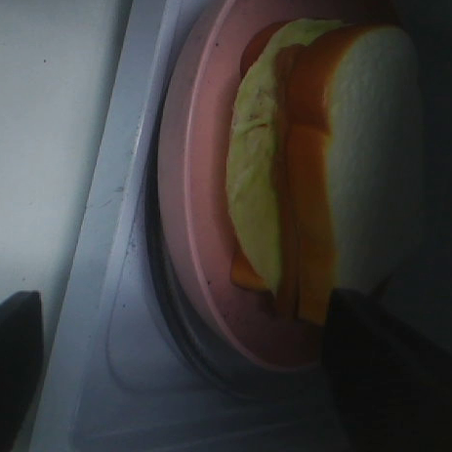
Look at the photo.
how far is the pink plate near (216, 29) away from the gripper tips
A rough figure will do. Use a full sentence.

The gap between the jaw tips and the pink plate is about 4 inches.

